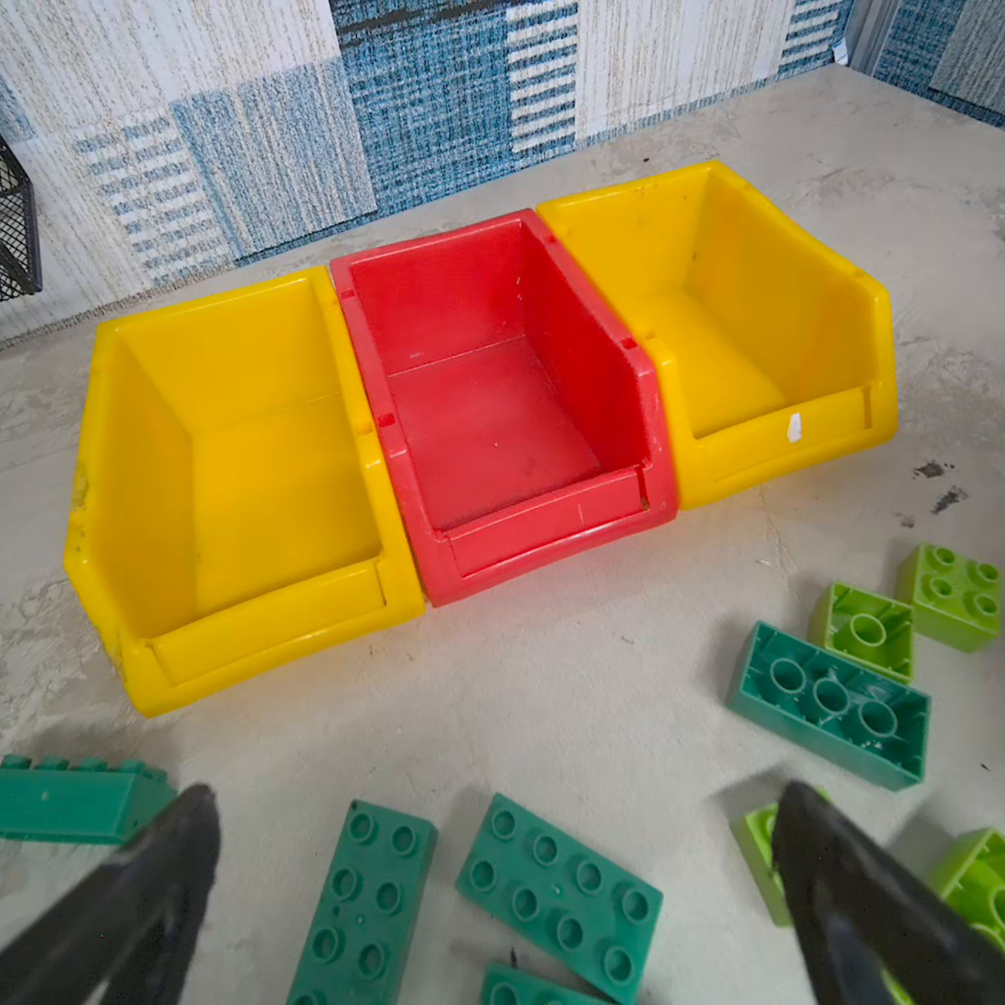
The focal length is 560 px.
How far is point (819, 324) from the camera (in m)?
0.292
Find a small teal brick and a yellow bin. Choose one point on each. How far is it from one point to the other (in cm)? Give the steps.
Small teal brick: pixel (802, 693), depth ≈ 22.2 cm
Yellow bin: pixel (757, 319), depth ≈ 33.4 cm
Offset across the image ≈ 17.3 cm
Depth offset = 33.4 − 22.2 = 11.2 cm
Distance = √(offset across the image² + depth offset²) = √(17.3² + 11.2²) = 20.6 cm
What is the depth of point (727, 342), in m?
0.361
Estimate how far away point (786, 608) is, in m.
0.259
